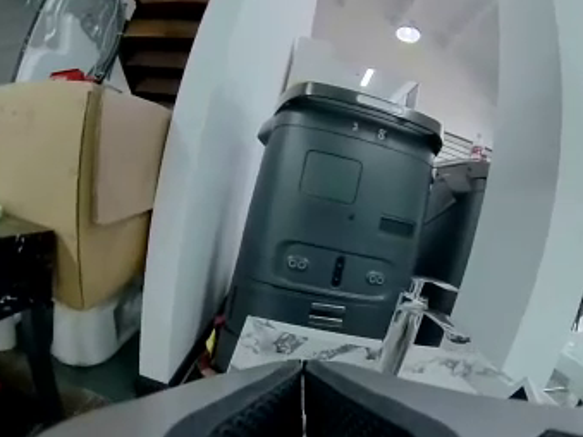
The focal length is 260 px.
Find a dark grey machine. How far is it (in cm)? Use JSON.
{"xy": [332, 229], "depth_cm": 69.9}
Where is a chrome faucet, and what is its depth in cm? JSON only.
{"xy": [410, 312], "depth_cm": 33.4}
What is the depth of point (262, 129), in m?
0.79
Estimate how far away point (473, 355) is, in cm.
40.8
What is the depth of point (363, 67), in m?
4.65
